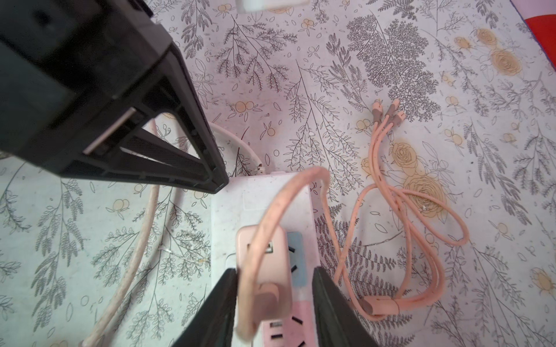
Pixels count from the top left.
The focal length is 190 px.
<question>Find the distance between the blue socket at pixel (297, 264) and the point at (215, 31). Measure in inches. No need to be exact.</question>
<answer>10</answer>
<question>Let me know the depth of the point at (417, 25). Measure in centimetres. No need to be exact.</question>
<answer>26</answer>
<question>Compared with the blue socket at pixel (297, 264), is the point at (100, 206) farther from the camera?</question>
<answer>Yes</answer>
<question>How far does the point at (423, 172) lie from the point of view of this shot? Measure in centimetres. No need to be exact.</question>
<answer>20</answer>
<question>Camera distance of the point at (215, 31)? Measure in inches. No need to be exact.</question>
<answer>9</answer>
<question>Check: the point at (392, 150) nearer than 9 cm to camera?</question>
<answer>No</answer>
